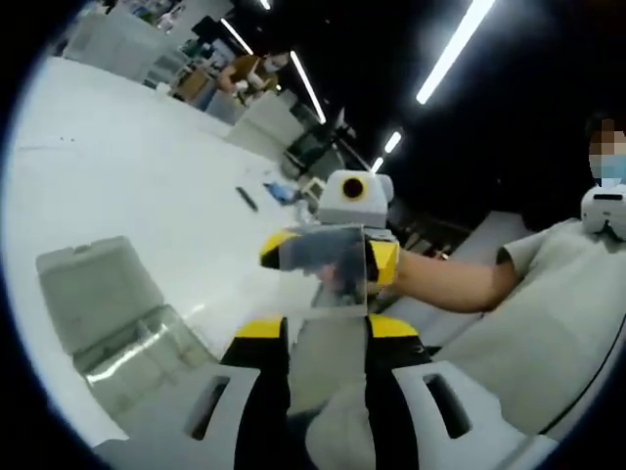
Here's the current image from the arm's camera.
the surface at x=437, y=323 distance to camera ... 191.3 centimetres
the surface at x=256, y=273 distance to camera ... 46.9 centimetres
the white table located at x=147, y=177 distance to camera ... 33.2 centimetres
